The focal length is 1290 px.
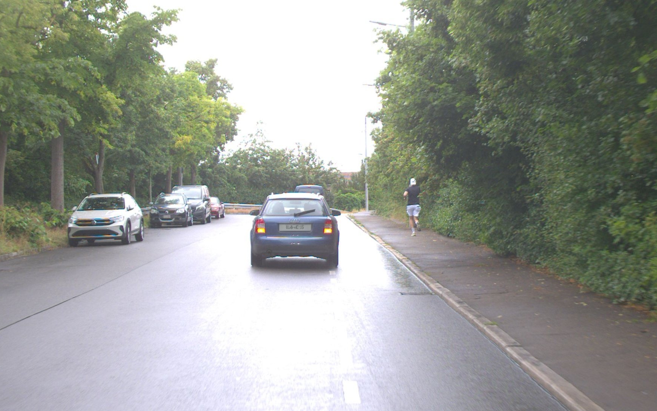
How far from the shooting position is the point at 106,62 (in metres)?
40.7

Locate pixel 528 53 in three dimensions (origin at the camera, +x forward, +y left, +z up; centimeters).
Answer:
(1869, -289, 218)

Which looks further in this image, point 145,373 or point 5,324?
point 5,324

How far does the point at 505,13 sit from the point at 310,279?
6.61m

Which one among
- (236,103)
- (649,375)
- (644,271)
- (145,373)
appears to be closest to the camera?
(649,375)

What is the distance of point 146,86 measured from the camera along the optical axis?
4174 centimetres

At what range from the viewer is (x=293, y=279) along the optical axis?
21.9 meters

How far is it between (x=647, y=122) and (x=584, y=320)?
227 cm

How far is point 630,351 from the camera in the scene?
37.9ft

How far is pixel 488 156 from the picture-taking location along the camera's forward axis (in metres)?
24.3

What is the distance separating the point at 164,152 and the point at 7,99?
28239 mm

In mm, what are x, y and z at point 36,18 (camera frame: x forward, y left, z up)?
(28911, 6547, 4163)

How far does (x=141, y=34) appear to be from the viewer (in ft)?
133

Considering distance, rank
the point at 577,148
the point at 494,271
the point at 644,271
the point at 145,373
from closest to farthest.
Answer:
the point at 145,373 → the point at 644,271 → the point at 577,148 → the point at 494,271

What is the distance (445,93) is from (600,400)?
1456 cm

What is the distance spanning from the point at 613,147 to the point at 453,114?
24.1ft

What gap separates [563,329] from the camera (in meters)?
13.5

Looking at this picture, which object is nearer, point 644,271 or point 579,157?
point 644,271

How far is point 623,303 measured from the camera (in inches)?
625

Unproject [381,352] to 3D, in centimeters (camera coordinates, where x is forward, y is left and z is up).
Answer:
(1237, -50, -139)

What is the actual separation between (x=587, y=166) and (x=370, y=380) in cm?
754

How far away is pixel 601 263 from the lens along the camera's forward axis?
1727cm

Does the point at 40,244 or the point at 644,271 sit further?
the point at 40,244
